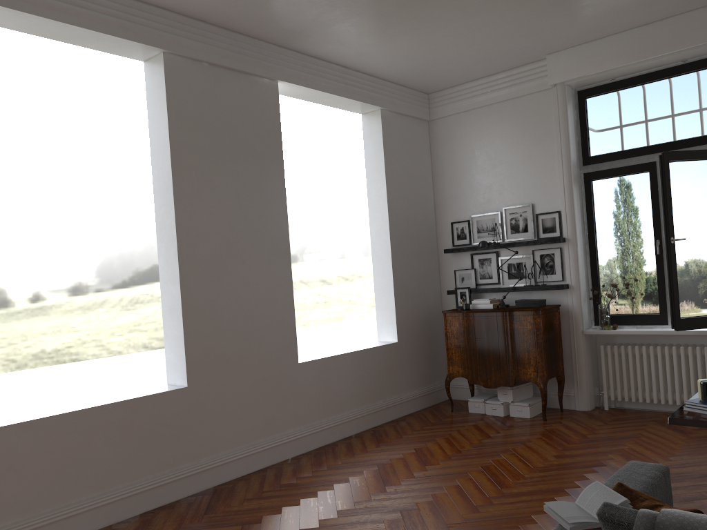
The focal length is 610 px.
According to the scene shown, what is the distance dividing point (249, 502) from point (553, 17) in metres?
5.11

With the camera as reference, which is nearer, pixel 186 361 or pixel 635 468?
pixel 635 468

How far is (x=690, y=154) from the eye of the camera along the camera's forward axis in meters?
5.97

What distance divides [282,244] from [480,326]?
2.48m

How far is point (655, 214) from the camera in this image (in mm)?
6528

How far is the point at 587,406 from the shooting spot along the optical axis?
6.84m

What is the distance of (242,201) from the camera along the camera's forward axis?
5.60 meters

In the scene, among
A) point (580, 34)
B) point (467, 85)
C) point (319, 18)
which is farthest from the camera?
point (467, 85)

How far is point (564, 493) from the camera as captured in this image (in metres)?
4.44

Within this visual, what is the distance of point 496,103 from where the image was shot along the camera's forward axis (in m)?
7.38

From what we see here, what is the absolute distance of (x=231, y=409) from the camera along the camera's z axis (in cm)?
538

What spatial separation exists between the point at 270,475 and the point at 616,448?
3053 mm

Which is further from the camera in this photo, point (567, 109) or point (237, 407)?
point (567, 109)

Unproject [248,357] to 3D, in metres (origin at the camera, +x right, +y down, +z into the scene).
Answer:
(-0.95, 0.72, 5.55)

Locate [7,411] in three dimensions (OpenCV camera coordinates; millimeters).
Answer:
(-6662, 2566, 11778)

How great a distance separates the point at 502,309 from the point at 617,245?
148 centimetres

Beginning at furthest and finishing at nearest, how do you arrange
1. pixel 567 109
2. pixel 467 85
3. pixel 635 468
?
pixel 467 85 → pixel 567 109 → pixel 635 468

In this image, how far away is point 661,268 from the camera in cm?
652

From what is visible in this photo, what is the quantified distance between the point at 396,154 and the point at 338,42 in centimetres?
178

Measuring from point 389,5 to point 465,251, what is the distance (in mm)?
3243

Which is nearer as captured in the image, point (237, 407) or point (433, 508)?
point (433, 508)

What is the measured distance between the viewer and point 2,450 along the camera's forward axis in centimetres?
398

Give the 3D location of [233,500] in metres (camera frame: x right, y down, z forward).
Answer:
(-0.94, 1.74, 4.80)
